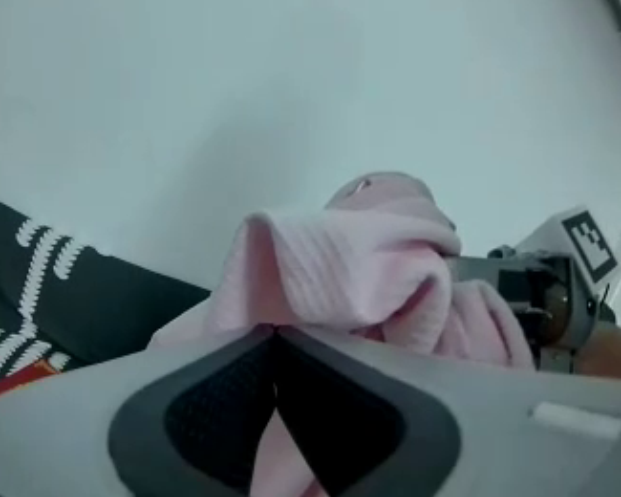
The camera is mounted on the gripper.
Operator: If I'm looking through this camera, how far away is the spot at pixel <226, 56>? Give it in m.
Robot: 0.575 meters from the camera.
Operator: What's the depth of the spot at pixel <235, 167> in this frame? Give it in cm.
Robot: 68.9 centimeters from the camera.
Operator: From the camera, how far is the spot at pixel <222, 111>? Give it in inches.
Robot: It's roughly 24.6 inches from the lens.
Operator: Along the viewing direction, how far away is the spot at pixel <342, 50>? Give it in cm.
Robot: Depth: 65.7 centimeters.
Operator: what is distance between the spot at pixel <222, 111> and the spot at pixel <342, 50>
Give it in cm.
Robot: 36.8 centimeters
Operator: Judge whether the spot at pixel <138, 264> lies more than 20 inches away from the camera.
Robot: yes
